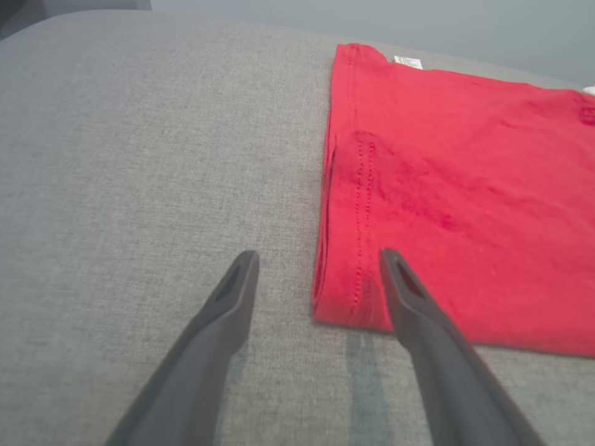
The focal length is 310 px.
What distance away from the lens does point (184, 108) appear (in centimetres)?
19.6

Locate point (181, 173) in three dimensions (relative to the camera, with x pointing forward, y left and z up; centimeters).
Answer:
(16.2, 6.0, 2.6)

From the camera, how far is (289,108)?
0.20 metres

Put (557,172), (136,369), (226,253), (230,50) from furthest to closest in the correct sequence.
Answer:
(230,50) → (557,172) → (226,253) → (136,369)

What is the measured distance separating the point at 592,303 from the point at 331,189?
13.2 centimetres

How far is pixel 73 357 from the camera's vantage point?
11.1 centimetres

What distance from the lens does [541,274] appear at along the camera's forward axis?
13.3 cm

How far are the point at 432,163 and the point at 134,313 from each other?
157 mm

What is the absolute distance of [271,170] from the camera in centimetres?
16.8

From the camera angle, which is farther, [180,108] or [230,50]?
[230,50]

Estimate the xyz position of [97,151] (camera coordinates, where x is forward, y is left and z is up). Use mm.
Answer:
(168, 107, 38)

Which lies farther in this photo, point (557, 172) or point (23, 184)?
point (557, 172)

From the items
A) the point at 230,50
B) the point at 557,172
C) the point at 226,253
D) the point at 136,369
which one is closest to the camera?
the point at 136,369

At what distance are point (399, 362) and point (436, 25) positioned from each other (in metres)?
0.61

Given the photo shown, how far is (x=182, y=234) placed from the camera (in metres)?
0.14

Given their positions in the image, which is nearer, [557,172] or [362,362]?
[362,362]

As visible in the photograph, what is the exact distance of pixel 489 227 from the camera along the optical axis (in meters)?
0.14

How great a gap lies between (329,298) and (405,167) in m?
0.08

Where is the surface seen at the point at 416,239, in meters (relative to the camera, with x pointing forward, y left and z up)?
(0.138, -0.055, -0.008)

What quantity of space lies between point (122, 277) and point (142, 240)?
1.8cm

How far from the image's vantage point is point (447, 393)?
0.193 feet

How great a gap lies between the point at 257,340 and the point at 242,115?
138 millimetres

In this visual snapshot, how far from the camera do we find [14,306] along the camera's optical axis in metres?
0.12
